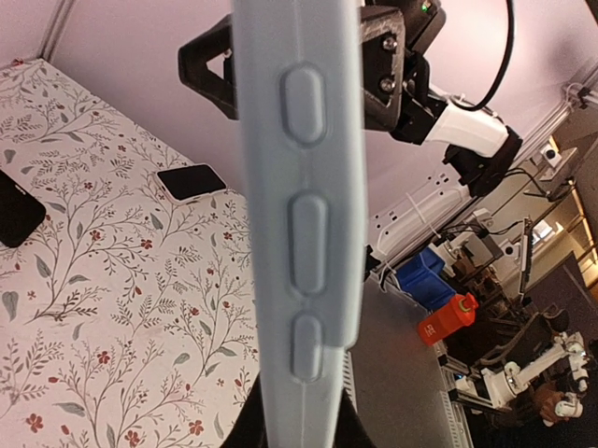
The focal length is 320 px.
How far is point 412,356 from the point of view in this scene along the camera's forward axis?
0.681 meters

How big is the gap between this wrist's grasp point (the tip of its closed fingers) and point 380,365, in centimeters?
56.4

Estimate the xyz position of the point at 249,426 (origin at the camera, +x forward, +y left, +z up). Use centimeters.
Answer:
(6.1, 1.0, -4.7)

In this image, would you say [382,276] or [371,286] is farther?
[382,276]

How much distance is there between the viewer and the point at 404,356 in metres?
0.659

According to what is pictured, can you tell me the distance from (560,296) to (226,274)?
357.7 cm

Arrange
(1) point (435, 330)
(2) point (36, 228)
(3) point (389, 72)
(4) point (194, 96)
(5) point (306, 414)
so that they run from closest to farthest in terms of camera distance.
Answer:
(5) point (306, 414) < (3) point (389, 72) < (2) point (36, 228) < (4) point (194, 96) < (1) point (435, 330)

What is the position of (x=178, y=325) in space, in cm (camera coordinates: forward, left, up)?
(36.1, 14.5, -13.0)

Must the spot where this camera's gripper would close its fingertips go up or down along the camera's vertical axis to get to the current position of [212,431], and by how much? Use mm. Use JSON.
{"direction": "down", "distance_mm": 181}

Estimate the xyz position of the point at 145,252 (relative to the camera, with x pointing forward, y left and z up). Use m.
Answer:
(0.399, 0.205, -0.045)

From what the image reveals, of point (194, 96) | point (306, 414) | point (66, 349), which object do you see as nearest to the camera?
point (306, 414)

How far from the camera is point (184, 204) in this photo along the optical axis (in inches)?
20.52

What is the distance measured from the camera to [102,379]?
0.821 ft

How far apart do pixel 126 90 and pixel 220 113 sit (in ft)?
0.712

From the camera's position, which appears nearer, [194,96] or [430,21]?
[430,21]

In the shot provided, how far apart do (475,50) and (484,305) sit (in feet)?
13.311

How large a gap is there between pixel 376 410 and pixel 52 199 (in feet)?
1.968

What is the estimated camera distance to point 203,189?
0.569 meters

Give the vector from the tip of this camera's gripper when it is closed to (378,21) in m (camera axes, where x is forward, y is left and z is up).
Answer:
(0.024, -0.036, 0.138)

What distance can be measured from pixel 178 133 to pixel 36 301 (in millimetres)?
467

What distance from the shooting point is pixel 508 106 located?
589 millimetres

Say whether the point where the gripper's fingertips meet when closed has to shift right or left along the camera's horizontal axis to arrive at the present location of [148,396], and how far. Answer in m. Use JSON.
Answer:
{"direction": "left", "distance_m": 0.154}

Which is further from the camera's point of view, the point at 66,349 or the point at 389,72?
the point at 66,349

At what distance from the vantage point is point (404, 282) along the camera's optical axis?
34.98 inches

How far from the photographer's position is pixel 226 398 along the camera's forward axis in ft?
1.091

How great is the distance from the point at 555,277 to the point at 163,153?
380.0 centimetres

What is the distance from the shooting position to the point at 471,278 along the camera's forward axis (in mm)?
5346
